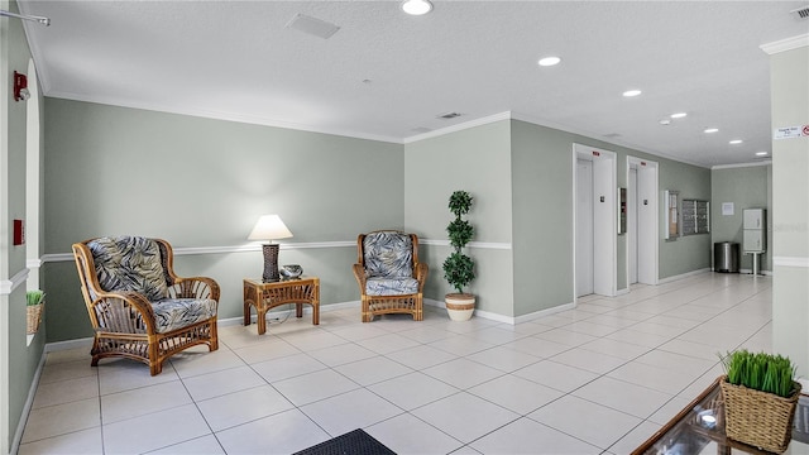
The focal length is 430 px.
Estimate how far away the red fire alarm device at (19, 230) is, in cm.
229.3
